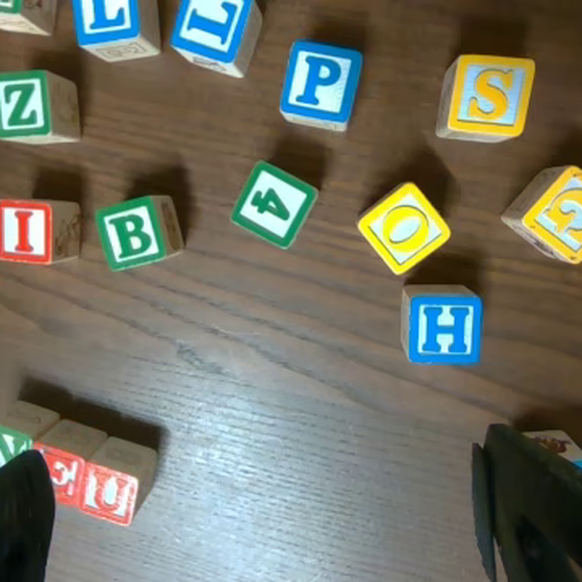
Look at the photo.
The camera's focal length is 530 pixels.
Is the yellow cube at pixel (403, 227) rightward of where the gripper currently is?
yes
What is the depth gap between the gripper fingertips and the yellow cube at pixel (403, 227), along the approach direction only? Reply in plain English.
In the pointing direction, the distance still to close between the jaws and the yellow cube at pixel (403, 227) is 0.145 m.
